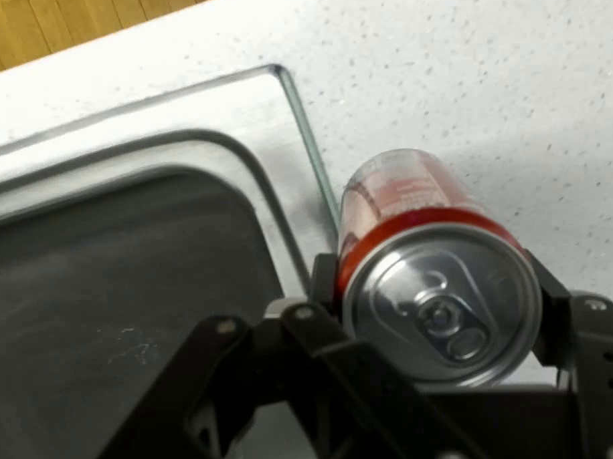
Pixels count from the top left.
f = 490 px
How much distance separates the camera from point (358,43)? (in centimetres)
27.8

Let me know the depth of the can at pixel (441,317). (in centimetres)
13.1

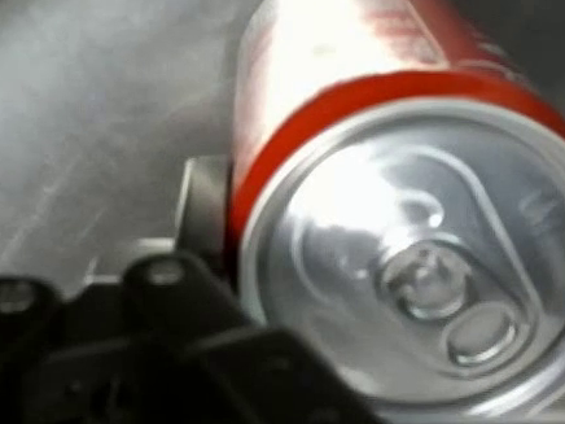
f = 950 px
How much distance separates the camera from point (82,113)? (in centimetres)
23.7

Let me know the depth of point (36,310). (in centimetres)
11.4

